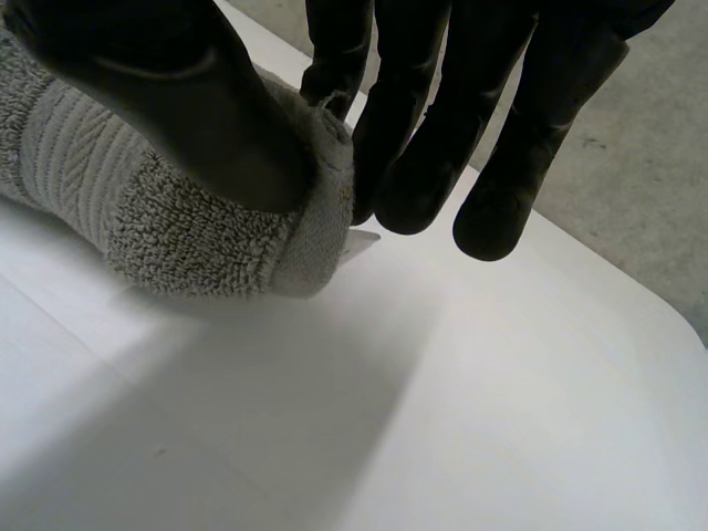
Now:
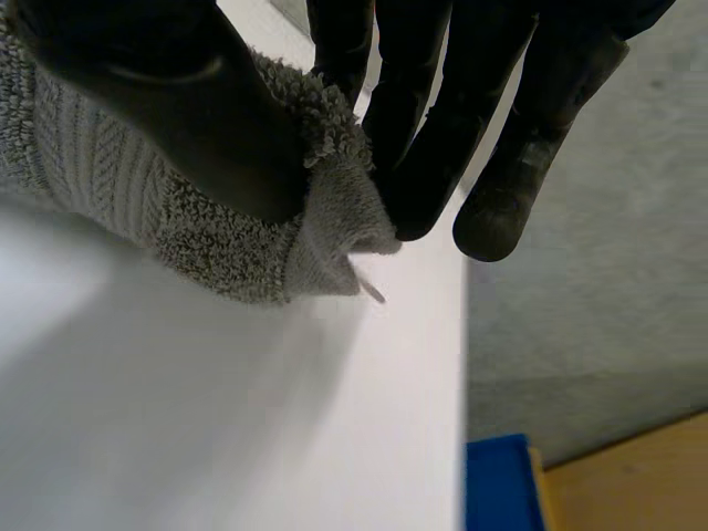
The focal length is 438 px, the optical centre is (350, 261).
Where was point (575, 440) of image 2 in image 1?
out of view
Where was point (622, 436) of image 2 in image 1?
out of view
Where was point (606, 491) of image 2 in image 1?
out of view
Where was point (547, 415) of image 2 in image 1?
out of view
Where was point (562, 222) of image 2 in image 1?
out of view
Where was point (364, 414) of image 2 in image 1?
out of view
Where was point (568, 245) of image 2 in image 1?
out of view
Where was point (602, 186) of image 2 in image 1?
out of view
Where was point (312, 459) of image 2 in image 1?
out of view
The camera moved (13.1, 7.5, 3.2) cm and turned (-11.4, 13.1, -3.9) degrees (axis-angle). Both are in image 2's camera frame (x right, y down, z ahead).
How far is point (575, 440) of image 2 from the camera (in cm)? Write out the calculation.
Match in image 1: out of view, so can't triangulate
Estimated depth ≈ 84.9 cm
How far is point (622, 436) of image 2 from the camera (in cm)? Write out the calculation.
Match in image 1: out of view, so can't triangulate
Estimated depth ≈ 81.5 cm
